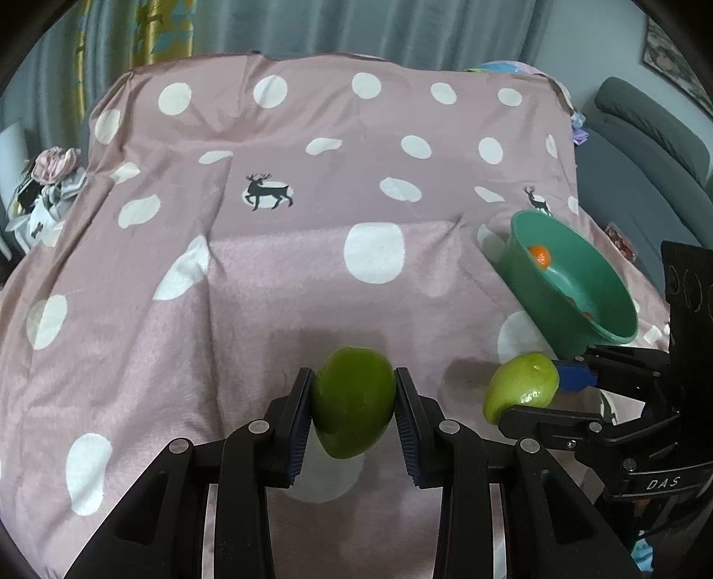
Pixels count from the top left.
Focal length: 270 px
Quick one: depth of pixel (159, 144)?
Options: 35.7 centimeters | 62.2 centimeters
35.7 centimeters
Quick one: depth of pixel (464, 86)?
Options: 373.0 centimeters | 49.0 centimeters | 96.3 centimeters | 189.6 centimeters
49.0 centimeters
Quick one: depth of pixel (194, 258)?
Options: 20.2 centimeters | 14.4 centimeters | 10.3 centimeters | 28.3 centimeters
20.2 centimeters
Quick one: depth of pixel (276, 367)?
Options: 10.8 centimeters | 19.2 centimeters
19.2 centimeters
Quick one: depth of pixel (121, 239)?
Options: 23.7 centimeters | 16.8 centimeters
23.7 centimeters
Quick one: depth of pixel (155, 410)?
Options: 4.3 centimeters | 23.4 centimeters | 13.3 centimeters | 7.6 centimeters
13.3 centimeters
